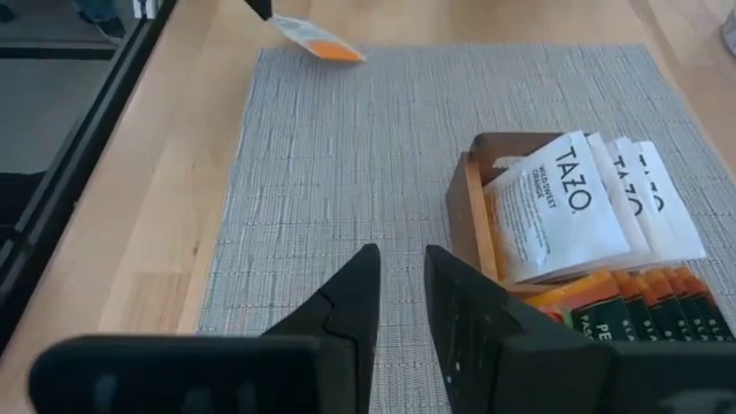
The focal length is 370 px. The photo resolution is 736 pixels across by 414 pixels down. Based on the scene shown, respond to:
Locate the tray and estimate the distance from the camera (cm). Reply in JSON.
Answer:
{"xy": [477, 219], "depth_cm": 19.2}

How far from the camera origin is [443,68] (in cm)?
32.5

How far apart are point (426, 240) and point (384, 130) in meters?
0.096

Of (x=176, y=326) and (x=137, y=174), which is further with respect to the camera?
(x=137, y=174)

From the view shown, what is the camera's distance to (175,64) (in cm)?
32.9

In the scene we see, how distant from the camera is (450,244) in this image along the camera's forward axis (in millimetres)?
238

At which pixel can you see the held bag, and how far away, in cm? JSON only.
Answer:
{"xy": [313, 40], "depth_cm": 31.7}

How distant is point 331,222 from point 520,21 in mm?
282

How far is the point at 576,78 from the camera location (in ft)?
1.050

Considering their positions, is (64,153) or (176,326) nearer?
(176,326)

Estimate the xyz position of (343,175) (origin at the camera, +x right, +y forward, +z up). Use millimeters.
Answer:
(-17, 266, 23)

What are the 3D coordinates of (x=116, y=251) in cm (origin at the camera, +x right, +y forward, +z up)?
(-15.9, 23.6, -2.8)

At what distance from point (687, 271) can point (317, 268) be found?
0.176m

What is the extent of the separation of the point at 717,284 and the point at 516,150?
0.505 feet

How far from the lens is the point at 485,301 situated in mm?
72

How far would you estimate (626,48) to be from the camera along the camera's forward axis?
342mm

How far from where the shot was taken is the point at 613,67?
329 millimetres

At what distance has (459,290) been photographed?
0.079 metres

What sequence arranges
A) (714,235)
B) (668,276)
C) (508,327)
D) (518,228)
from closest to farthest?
(508,327), (668,276), (518,228), (714,235)
